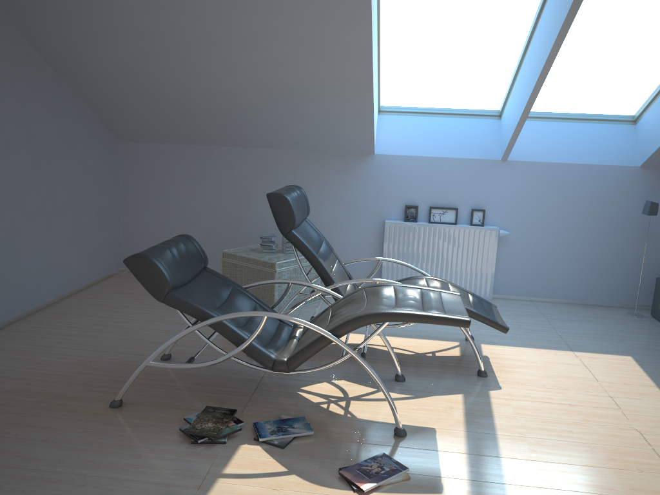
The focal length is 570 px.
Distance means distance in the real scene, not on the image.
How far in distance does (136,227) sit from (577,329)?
483 cm

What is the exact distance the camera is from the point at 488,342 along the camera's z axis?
4.87 metres

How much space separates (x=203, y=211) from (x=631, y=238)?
4643mm

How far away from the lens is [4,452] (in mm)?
2937

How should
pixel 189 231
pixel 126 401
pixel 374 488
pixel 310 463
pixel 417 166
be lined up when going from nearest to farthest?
pixel 374 488
pixel 310 463
pixel 126 401
pixel 417 166
pixel 189 231

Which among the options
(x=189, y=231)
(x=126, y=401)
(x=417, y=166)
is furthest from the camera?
(x=189, y=231)

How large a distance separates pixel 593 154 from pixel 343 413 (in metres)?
4.12

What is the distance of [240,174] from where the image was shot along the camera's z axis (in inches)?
251

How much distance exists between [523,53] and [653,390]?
3.02 meters

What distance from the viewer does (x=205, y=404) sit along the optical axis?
3.55 m

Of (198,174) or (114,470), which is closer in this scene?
(114,470)

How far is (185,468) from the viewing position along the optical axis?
2868 mm

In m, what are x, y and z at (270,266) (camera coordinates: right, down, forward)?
(-0.55, 0.18, 5.28)

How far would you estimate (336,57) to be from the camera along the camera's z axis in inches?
180

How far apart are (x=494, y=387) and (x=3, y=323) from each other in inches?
154

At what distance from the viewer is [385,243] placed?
619cm

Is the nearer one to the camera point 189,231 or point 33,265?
point 33,265

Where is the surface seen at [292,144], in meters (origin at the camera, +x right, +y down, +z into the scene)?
(-0.40, -1.10, 6.13)

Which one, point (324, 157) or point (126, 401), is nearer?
point (126, 401)

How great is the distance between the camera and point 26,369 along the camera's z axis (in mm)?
3933

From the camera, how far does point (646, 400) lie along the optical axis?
3.88 meters

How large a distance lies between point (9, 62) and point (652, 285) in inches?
254

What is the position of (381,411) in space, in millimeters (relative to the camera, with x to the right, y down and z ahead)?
(323, 1021, 3557)
